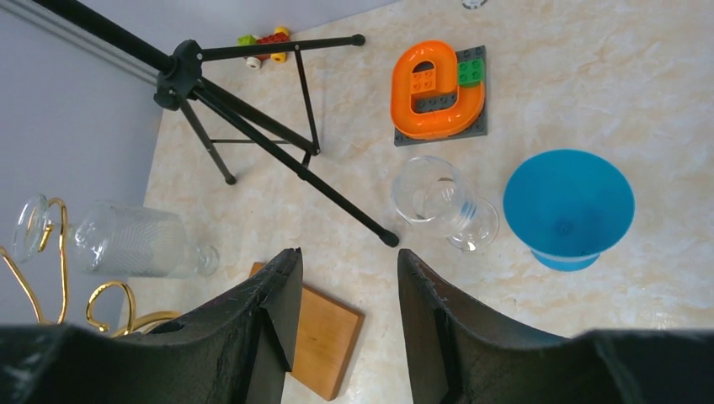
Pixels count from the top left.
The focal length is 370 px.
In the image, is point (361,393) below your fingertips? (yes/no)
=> Yes
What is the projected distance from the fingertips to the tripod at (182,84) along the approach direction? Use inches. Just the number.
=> 9.7
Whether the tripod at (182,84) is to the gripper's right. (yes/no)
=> No
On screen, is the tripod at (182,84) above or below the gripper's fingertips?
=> Above
